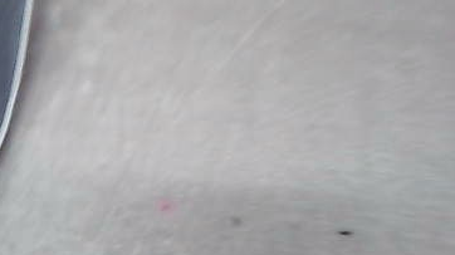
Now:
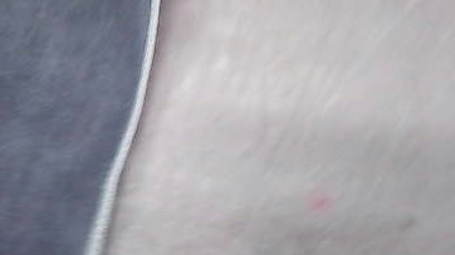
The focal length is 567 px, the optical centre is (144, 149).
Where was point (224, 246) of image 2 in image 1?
[79, 248]
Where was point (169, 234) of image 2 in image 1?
[28, 240]
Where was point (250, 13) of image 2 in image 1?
[111, 44]
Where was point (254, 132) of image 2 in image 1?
[110, 147]
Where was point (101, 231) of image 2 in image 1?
out of view
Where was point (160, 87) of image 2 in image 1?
[27, 107]
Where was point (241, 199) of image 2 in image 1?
[96, 205]
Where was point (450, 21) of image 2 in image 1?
[274, 55]
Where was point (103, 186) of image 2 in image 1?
out of view
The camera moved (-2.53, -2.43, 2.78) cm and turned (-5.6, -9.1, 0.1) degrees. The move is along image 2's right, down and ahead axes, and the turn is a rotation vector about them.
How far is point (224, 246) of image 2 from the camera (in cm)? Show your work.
In image 1: (79, 248)
Lens distortion: small
Corrected for the turn = (79, 248) rotated by (5.6, 9.1, -0.1) degrees = (170, 191)
Shift in y = 191 - 246 = -55 px
Pixels from centre = 191 - 149 = 42 px
Depth = (focal length × move down - pixels from centre × move ahead) / shift = (567 × (-2.43) - 42 × 2.78) / (-55) = (-1377.81 - 116.76) / (-55) = -1494.57 / (-55) = 27.2 cm
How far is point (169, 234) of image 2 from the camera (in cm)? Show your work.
In image 1: (28, 240)
Lens distortion: small
Corrected for the turn = (28, 240) rotated by (5.6, 9.1, -0.1) degrees = (121, 183)
Shift in y = 183 - 234 = -51 px
Pixels from centre = 183 - 149 = 34 px
Depth = (focal length × move down - pixels from centre × move ahead) / shift = (567 × (-2.43) - 34 × 2.78) / (-51) = (-1377.81 - 94.52) / (-51) = -1472.33 / (-51) = 28.9 cm
